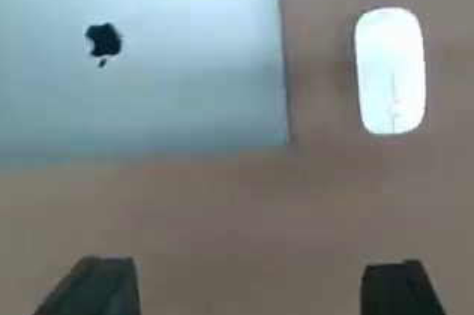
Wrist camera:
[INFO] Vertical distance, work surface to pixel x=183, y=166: 0 mm.
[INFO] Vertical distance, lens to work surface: 511 mm.
